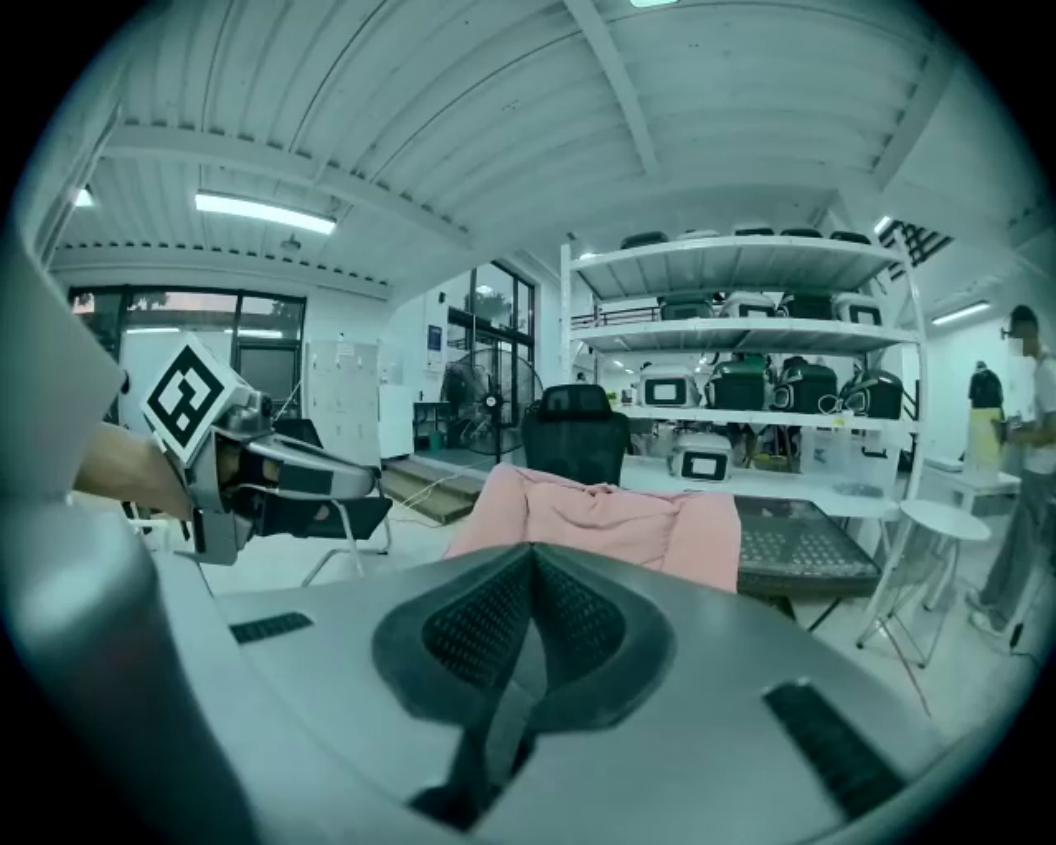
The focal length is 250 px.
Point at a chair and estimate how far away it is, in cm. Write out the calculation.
Position in the image: (573, 443)
Opposite edges: (521, 430), (628, 435)
Span in the image = √((628 − 521)² + (435 − 430)²) = 107 px
True span ≈ 52.1 cm
Depth = focal length × true span / span in the image = 250 × 52.1 / 107 = 121.7 cm
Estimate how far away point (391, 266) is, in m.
2.866
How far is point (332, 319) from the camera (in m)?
2.891
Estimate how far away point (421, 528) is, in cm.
199.4
